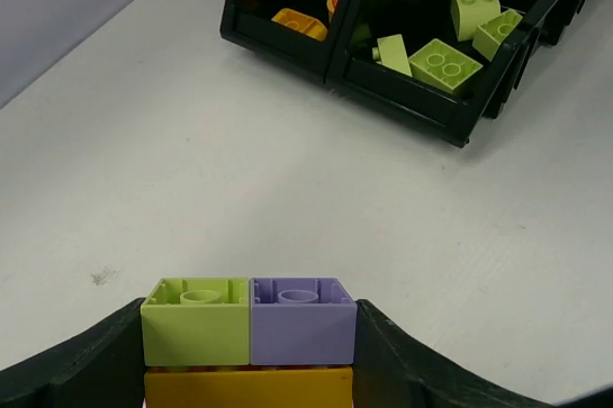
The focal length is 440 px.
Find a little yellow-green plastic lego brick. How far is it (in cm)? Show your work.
Pixel: (472, 11)
Edges: (451, 12), (499, 12)
Span in pixels = 499 - 451 = 48 px
Physical span ≈ 3.7 cm
Depth = focal length * physical span / span in pixels = 440 * 3.7 / 48 = 33.9 cm
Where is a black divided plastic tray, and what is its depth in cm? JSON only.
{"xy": [372, 11], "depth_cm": 32.5}
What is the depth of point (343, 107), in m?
0.366
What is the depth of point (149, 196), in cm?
36.6
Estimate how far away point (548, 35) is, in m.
0.336
